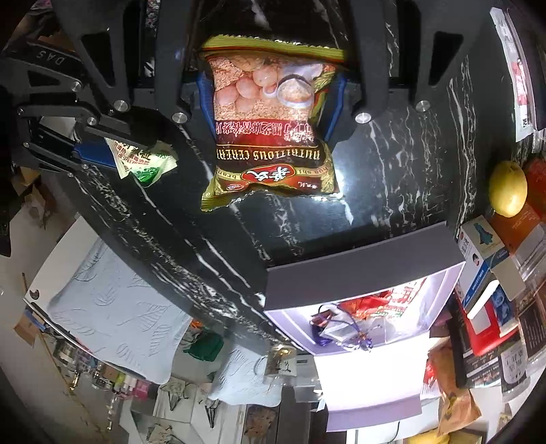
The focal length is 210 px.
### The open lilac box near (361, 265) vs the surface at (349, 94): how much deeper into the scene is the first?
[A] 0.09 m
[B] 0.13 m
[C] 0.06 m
[B] 0.13 m

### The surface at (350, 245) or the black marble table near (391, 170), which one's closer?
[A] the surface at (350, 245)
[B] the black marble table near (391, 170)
[B] the black marble table near (391, 170)

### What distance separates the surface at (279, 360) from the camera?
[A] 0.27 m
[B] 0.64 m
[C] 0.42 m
[C] 0.42 m

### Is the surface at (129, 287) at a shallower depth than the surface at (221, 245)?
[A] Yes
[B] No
[B] No

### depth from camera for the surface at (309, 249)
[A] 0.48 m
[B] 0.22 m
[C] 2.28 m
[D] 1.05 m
[B] 0.22 m

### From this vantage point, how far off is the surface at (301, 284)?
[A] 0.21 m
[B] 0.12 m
[A] 0.21 m

